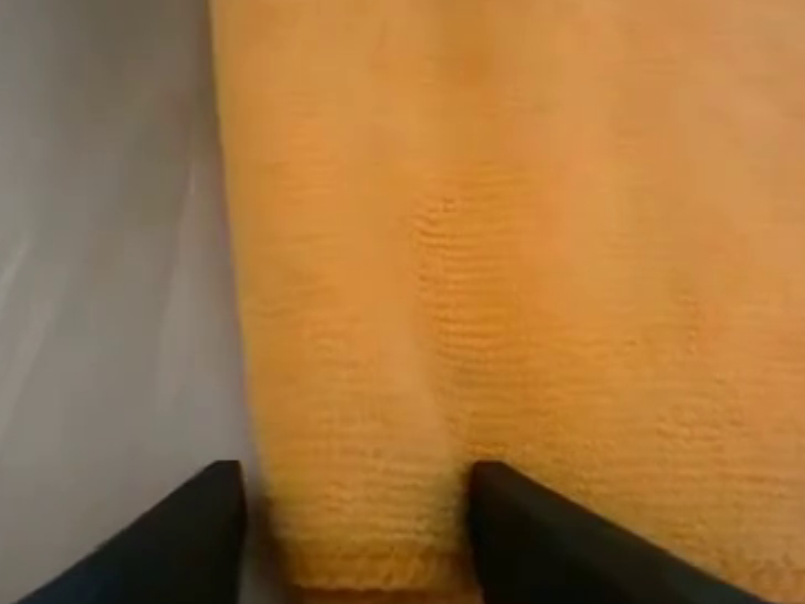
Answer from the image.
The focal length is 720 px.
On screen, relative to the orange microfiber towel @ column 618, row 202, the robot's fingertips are lower.
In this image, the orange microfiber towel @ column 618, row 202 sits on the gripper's right.
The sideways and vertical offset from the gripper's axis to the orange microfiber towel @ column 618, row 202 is 1.7 in to the right and 1.6 in up.
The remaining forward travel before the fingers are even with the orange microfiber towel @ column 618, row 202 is 1.0 in.
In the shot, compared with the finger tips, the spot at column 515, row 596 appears lower.
